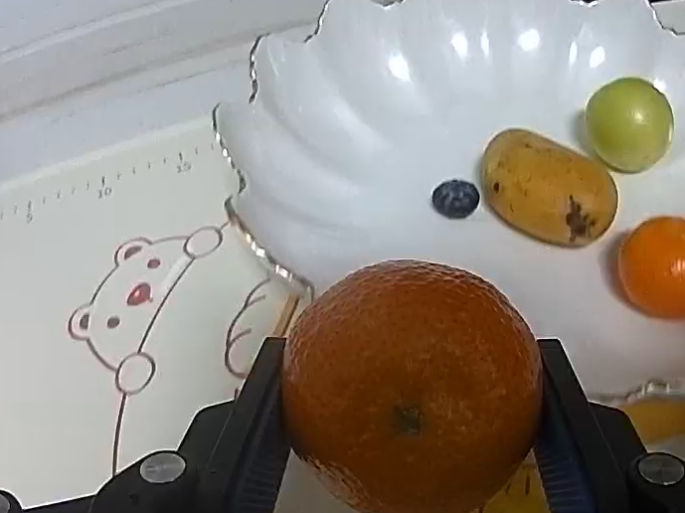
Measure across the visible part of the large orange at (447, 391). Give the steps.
Actual size: about 4.2 cm
Edges: (281, 391), (540, 391)
Apparent size = 540 - 281 = 259 px
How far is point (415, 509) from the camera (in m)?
0.090
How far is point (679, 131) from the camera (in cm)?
32.7
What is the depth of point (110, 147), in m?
0.348
